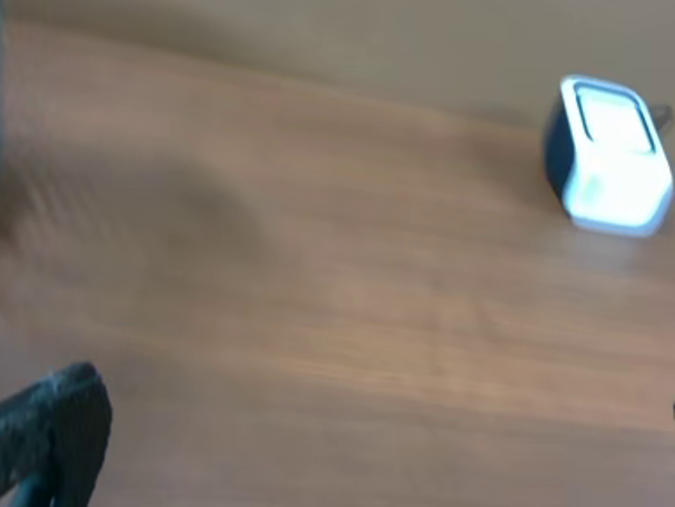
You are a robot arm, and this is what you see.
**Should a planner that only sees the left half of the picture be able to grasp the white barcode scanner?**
No.

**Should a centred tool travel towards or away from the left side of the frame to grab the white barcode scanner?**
Away from.

